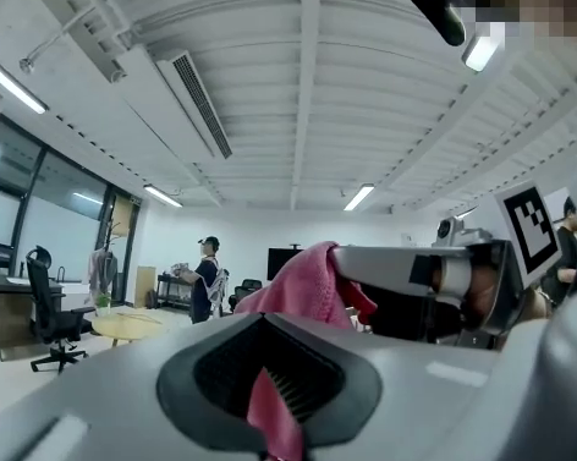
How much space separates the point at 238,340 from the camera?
0.267 feet

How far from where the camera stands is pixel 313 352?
7.1 cm

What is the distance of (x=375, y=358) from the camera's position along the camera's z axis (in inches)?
2.42

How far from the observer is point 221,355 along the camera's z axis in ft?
0.227

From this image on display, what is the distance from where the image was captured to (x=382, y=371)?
55mm

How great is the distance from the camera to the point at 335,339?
0.250 feet

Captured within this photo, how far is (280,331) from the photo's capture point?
3.51 inches

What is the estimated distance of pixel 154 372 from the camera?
0.045 metres

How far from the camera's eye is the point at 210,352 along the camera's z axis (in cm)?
6.3
